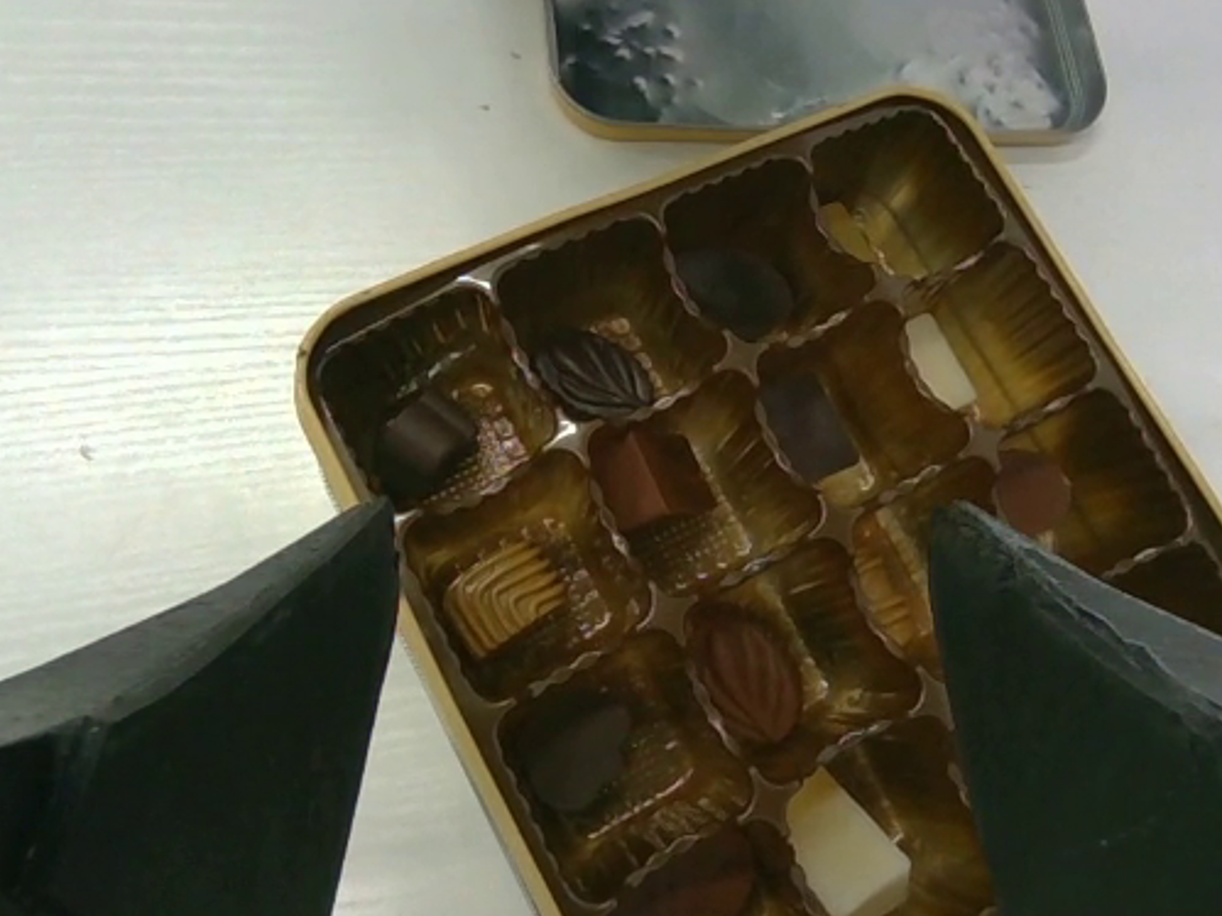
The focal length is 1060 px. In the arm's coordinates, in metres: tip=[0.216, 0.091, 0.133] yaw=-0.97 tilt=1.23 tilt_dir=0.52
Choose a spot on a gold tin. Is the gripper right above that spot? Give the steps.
Gold tin: pixel (557, 606)
Spot straight below the gripper: (572, 607)
Offset right in the image ≈ -0.003 m
Offset up in the image ≈ 0.001 m
Image right, in the arm's axes = (cos(yaw), sin(yaw)) = (cos(-0.97), sin(-0.97)) = (0.565, -0.825)
Image up, in the arm's axes = (-sin(yaw), cos(yaw)) = (0.825, 0.565)
Move = offset right * image right + offset up * image up = -0.003 * (0.565, -0.825) + 0.001 * (0.825, 0.565) = (-0.001, 0.003) m
New position = tip + move = (0.216, 0.091) + (-0.001, 0.003) = (0.215, 0.094) m
Distance to move = sqrt((-0.001)^2 + 0.003^2) = 0.003 m
Lined up (within 0.02 m)? 0.003 < 0.02, so yes
